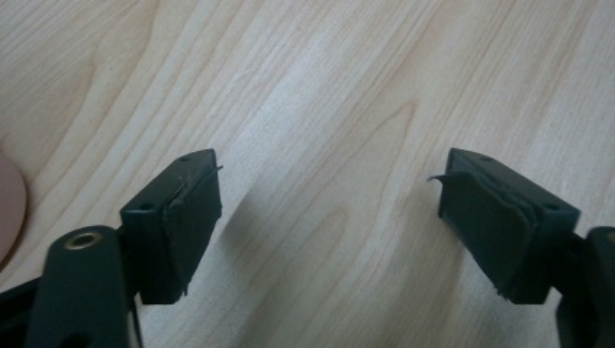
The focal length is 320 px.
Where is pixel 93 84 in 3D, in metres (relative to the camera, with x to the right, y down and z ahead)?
(-0.092, -0.039, 0.135)

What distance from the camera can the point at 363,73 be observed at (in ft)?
0.412

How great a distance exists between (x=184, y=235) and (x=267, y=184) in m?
0.044

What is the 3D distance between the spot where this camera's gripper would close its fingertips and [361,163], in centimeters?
1.1

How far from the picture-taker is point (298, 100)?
12.4 cm

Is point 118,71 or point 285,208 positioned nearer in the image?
point 285,208

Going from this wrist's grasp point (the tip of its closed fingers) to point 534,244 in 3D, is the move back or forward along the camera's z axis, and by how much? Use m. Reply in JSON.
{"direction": "back", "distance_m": 0.051}

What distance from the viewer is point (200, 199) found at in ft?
0.269

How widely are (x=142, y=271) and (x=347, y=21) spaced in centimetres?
12.3

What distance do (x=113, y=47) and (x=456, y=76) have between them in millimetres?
148

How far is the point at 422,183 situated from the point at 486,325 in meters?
0.047

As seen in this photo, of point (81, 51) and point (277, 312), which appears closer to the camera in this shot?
point (277, 312)

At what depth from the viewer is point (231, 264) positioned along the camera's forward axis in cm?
10.4

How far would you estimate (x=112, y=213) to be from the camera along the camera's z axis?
11.3 centimetres

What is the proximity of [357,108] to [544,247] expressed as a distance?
77 mm

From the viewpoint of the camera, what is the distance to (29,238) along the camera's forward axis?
0.113 meters

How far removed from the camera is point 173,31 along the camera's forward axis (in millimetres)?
142

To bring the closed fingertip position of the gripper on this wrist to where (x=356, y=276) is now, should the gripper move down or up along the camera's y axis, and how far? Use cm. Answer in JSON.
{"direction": "down", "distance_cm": 3.0}

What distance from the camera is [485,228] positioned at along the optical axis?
0.240ft

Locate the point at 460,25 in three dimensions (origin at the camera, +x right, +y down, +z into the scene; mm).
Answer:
(64, -62, 130)

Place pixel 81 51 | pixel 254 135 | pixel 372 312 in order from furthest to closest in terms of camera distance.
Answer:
pixel 81 51 → pixel 254 135 → pixel 372 312

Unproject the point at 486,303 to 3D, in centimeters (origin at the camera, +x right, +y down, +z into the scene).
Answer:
(5.4, 3.9, 9.5)

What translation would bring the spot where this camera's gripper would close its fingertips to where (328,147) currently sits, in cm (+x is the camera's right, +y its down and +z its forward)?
(-0.2, -1.2, 0.4)

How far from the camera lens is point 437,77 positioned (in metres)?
0.122

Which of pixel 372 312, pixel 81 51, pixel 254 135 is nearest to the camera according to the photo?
pixel 372 312

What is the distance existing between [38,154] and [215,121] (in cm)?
7.3
